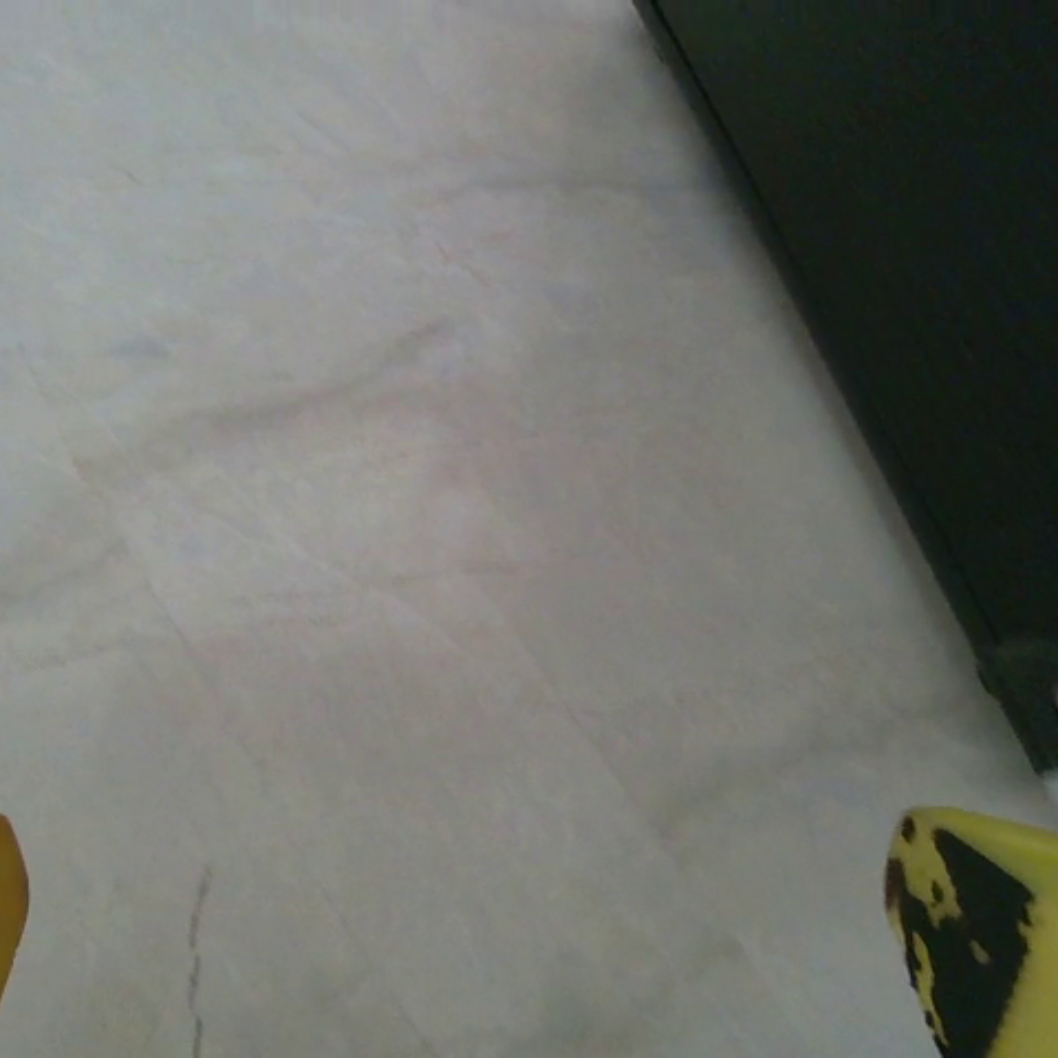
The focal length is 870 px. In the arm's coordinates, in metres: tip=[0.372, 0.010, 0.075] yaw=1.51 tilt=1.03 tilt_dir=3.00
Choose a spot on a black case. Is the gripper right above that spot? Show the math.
Black case: at (937, 289)
Going straight down, the gripper lands at: (402, 940)
Error right in the picture: about 0.099 m
Error up in the picture: about 0.113 m
Picture right, in the arm's axes = (cos(yaw), sin(yaw)) = (cos(1.51), sin(1.51)) = (0.061, 0.998)
Picture up, in the arm's axes = (-sin(yaw), cos(yaw)) = (-0.998, 0.061)
Move = error right * picture right + error up * picture up = 0.099 * (0.061, 0.998) + 0.113 * (-0.998, 0.061) = (-0.107, 0.106) m
Goal = tip + move = (0.372, 0.010) + (-0.107, 0.106) = (0.265, 0.116) m
Distance to move = sqrt((-0.107)^2 + 0.106^2) = 0.151 m
Lined up (within 0.02 m)? 0.151 >= 0.02, so no
